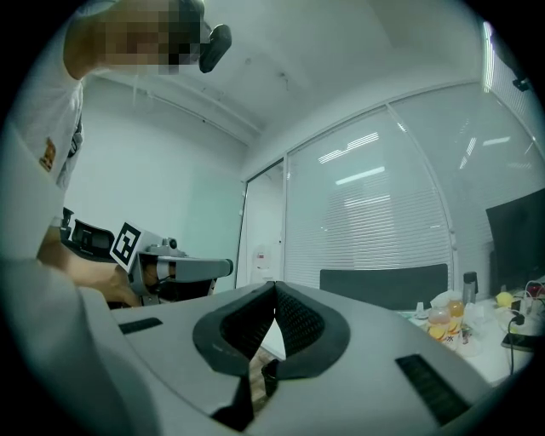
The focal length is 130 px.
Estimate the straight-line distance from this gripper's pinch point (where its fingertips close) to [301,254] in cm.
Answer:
103.1

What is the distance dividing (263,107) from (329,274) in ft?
9.404

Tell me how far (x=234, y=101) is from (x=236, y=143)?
842 mm

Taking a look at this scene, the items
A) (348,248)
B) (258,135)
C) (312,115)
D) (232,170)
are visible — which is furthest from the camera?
(258,135)

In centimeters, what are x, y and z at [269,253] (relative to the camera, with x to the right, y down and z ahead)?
(-7.7, 62.3, 222.9)

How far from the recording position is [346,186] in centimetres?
94.7

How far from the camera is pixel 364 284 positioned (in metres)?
0.636

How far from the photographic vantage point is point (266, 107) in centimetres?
202.5

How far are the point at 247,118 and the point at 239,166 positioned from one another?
107.7 centimetres

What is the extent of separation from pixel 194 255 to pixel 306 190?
5.267 ft

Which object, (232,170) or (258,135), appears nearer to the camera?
(232,170)

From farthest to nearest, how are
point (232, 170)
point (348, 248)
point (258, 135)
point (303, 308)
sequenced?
point (258, 135) → point (232, 170) → point (348, 248) → point (303, 308)

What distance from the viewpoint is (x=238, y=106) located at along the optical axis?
6.521ft

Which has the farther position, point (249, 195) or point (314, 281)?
point (249, 195)

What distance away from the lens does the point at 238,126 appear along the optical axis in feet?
7.808

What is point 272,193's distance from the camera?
2154 mm

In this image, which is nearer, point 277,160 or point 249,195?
point 277,160

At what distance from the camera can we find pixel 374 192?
77.5cm

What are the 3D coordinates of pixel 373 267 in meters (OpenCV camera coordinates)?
(0.621, 0.310, 0.657)

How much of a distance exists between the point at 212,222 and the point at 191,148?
53.71 inches

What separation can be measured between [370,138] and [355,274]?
111.4cm

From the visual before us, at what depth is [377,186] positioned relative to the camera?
2.503 ft

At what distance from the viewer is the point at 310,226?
3.585 feet

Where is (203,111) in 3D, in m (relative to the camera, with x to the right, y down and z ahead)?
(-1.429, -2.147, 1.963)

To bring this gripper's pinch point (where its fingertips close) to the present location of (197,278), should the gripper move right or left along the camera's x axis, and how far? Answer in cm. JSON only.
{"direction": "left", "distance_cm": 9.4}

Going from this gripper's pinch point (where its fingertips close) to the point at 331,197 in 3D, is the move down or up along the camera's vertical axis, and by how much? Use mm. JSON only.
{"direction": "up", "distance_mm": 230}

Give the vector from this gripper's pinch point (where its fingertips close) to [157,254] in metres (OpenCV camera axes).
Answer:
(-0.162, 0.000, 0.040)
